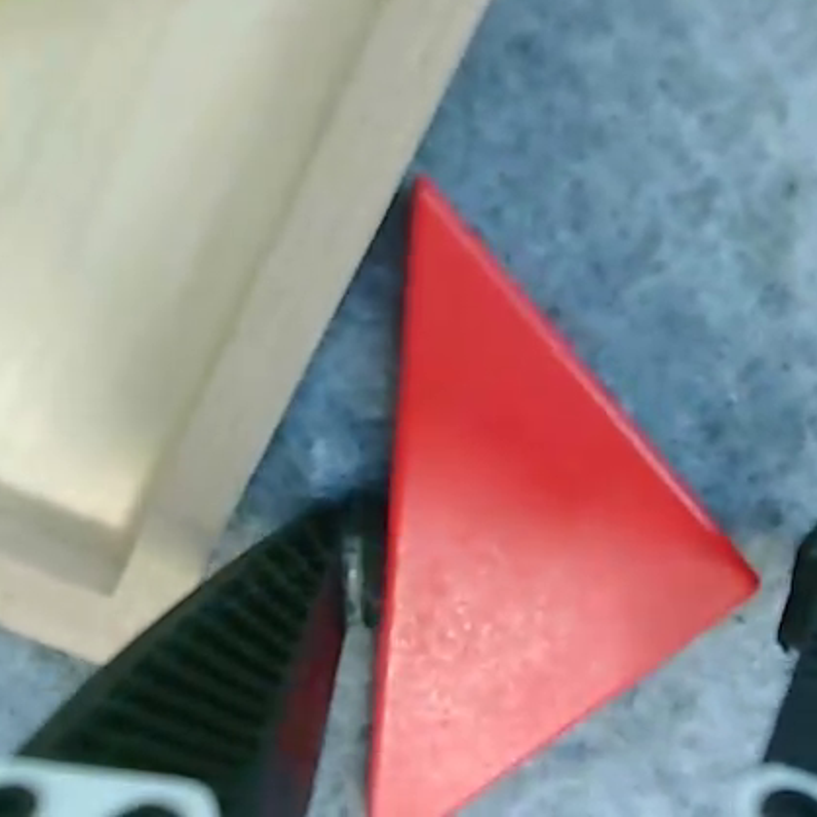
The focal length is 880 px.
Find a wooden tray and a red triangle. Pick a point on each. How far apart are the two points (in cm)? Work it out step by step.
Wooden tray: pixel (96, 178), depth ≈ 10.4 cm
Red triangle: pixel (556, 564), depth ≈ 11.1 cm
Difference in the image plane ≈ 7.3 cm
Depth difference = 11.1 − 10.4 = 0.7 cm
Distance = √(difference in the image plane² + depth difference²) = √(7.3² + 0.7²) = 7.3 cm
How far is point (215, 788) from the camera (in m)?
0.076
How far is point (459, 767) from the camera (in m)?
0.120
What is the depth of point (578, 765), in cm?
13.1
